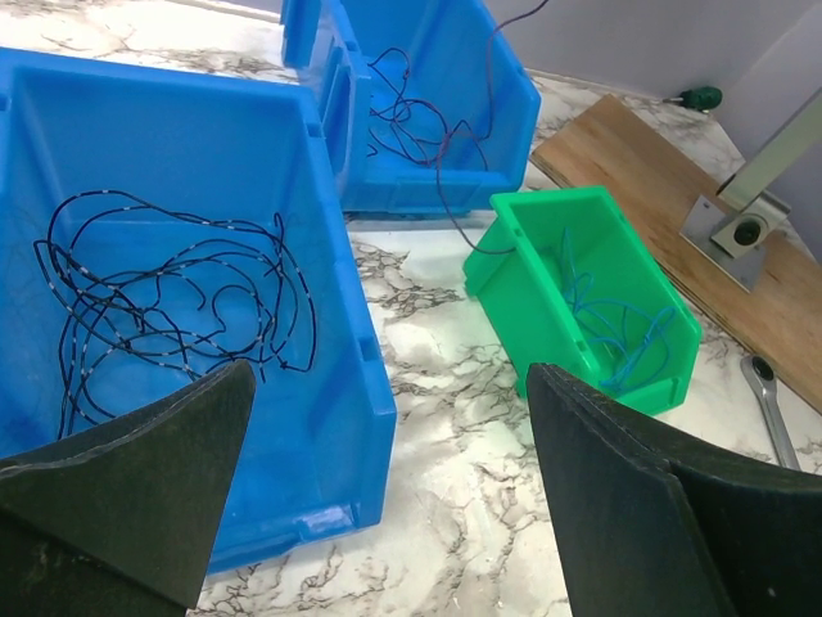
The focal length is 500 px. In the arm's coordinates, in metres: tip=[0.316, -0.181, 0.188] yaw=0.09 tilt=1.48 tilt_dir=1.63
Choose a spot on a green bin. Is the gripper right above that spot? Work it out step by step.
Green bin: pixel (581, 298)
Going straight down, the gripper lands at: (295, 508)
Gap right in the picture ≈ 0.223 m
Gap up in the picture ≈ 0.193 m
Picture right, in the arm's axes = (cos(yaw), sin(yaw)) = (cos(0.09), sin(0.09)) = (0.996, 0.090)
Picture up, in the arm's axes = (-sin(yaw), cos(yaw)) = (-0.090, 0.996)
Move = gap right × picture right + gap up × picture up = 0.223 × (0.996, 0.090) + 0.193 × (-0.090, 0.996) = (0.205, 0.212) m
Goal = tip + move = (0.316, -0.181) + (0.205, 0.212) = (0.521, 0.031) m
Length of the move = √(0.205² + 0.212²) = 0.295 m
Lined up (within 0.02 m)? 0.295 ≥ 0.02, so no
